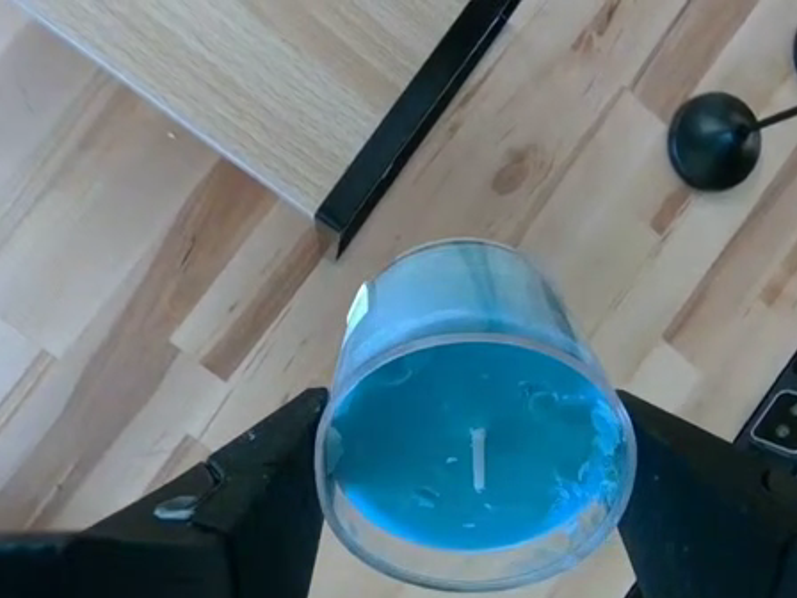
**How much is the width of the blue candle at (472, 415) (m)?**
0.048 metres.

